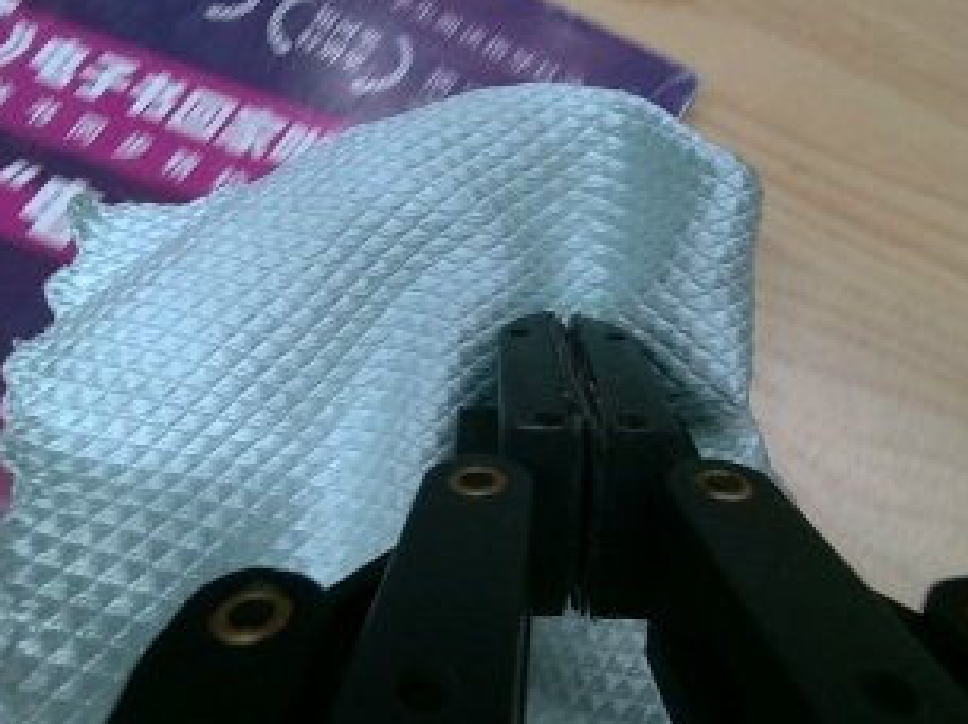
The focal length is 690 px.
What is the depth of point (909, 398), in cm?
11.7
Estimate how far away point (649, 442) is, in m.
0.075
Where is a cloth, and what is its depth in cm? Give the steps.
Location: (312, 354)
Endpoints: (15, 494), (761, 204)
Size in pixels = √((761 - 15)² + (494 - 204)²) = 800 px
Physical size ≈ 11.2 cm
Depth = focal length × physical size / size in pixels = 690 × 11.2 / 800 = 9.7 cm
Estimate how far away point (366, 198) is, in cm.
9.8
